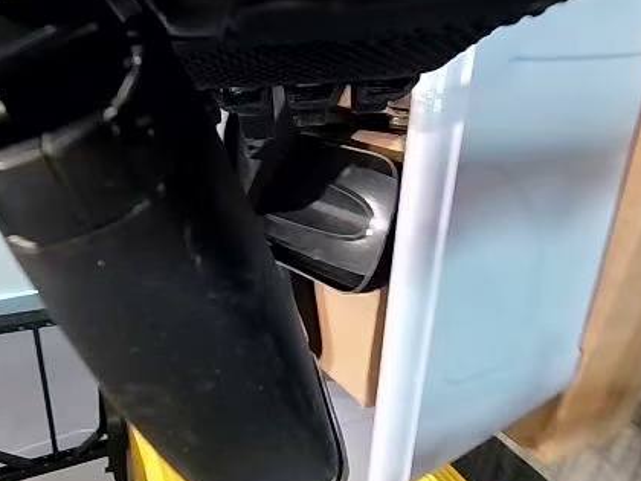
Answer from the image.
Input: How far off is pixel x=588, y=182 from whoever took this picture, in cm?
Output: about 46.3 centimeters
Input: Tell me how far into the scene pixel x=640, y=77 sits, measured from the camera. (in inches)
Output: about 18.8 inches
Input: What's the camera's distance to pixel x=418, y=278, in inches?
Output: about 12.8 inches
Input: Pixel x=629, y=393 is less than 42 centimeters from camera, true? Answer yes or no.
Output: no
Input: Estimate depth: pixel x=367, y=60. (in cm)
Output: about 7.1 centimeters
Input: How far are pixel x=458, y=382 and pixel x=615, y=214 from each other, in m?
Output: about 0.259 meters
